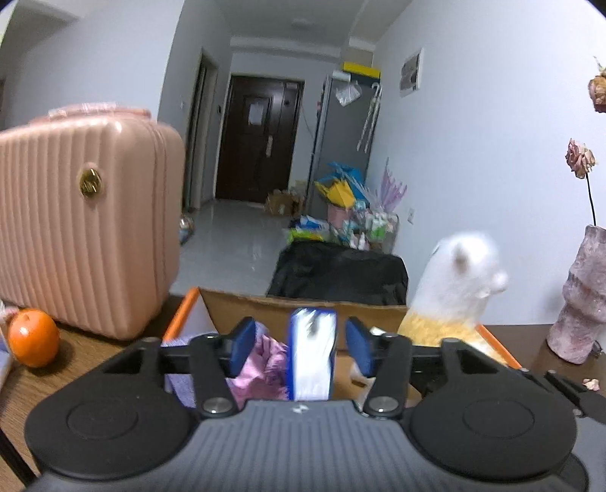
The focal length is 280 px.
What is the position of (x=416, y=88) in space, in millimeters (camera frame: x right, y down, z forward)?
(786, -1137, 1599)

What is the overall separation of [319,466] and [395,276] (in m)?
1.04

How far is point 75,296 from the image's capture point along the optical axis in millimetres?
224

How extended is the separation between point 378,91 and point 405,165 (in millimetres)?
1182

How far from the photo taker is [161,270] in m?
0.29

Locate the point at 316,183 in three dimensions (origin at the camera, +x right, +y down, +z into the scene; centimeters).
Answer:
(13.1, -64.4, 257.0)

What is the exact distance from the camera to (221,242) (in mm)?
2794

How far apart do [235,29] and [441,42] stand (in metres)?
3.22

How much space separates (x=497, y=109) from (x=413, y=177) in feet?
2.72

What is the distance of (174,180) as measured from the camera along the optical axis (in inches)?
11.50

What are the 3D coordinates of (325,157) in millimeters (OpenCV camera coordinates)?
(230, -934, 2653)

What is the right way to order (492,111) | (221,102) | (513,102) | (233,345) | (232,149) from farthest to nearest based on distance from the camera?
(232,149) → (221,102) → (492,111) → (513,102) → (233,345)

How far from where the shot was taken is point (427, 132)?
1.47 m

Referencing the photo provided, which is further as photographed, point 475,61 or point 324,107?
point 324,107

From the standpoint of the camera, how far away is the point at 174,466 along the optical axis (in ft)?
0.12

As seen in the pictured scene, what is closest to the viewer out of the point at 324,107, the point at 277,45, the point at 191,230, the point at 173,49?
the point at 173,49

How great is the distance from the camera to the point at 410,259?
158.4 cm

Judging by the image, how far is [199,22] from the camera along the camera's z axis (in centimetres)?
209.0

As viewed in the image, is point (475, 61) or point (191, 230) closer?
point (475, 61)

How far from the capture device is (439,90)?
4.272 ft

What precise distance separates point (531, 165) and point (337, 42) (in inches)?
144.61

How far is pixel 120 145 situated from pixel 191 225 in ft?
9.20

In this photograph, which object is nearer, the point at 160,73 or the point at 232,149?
the point at 160,73
